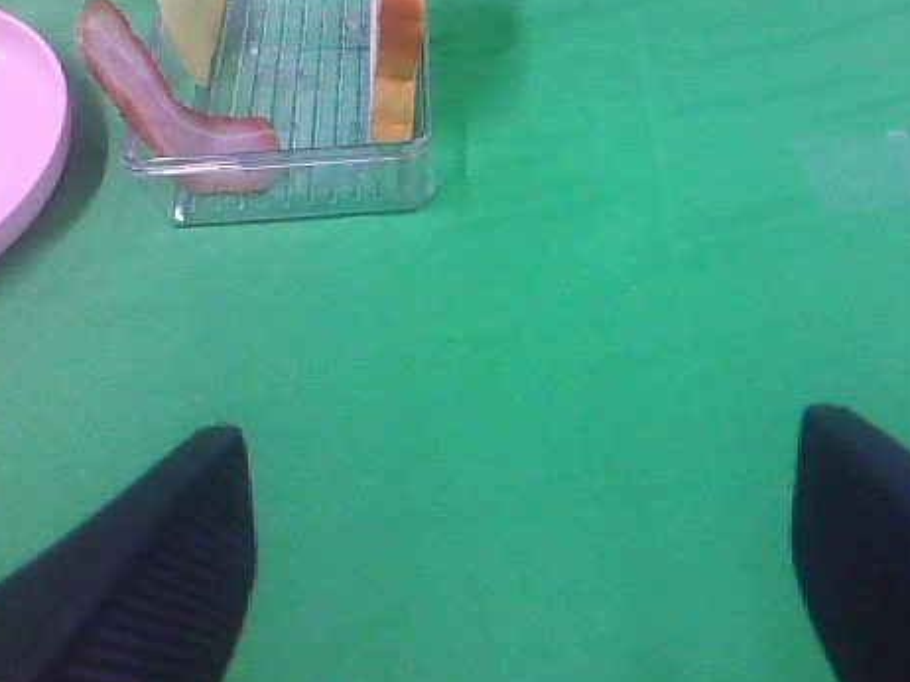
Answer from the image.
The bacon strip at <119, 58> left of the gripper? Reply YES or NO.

YES

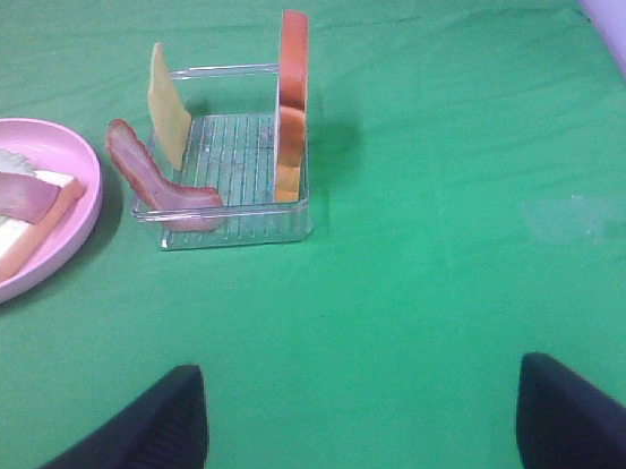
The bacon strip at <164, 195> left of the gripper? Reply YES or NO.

YES

